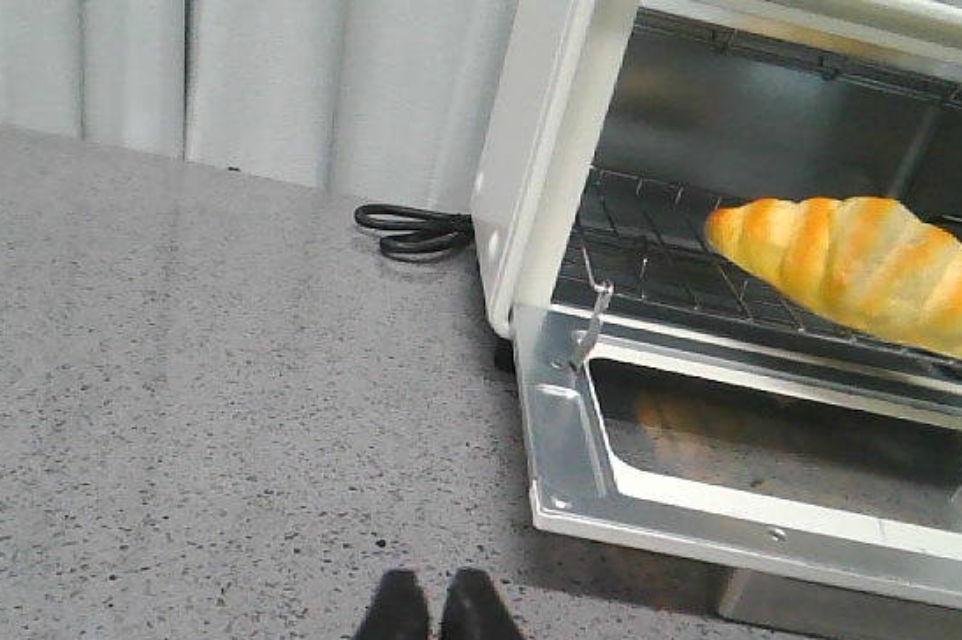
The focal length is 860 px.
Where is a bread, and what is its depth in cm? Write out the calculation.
Position in the image: (857, 259)
Edges: (843, 323), (885, 198)
Span in pixels = sqrt((885 - 843)**2 + (323 - 198)**2) = 132 px
Physical span ~ 5.8 cm
Distance = focal length * physical span / span in pixels = 860 * 5.8 / 132 = 37.8 cm
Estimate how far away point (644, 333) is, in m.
0.42
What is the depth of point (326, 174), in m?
0.67
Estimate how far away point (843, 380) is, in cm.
42.3
